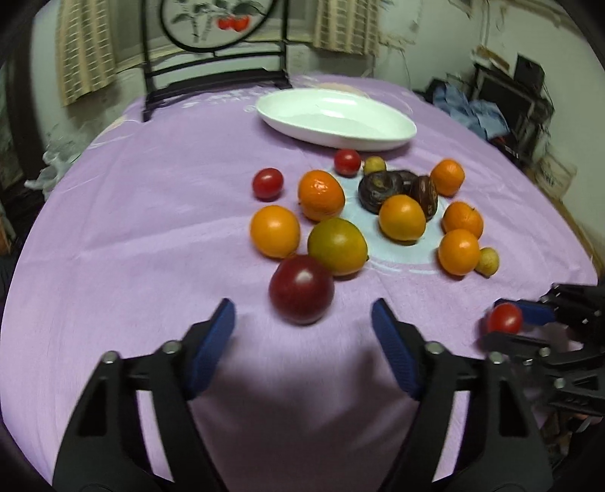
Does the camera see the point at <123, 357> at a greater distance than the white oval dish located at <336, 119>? no
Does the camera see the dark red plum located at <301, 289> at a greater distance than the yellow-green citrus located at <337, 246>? no
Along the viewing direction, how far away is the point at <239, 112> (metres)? About 0.366 m from the camera.
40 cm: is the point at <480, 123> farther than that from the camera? yes
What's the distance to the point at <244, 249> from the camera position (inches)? I'd say 6.7 in.
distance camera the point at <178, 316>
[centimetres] Somewhere near 13.0 cm.
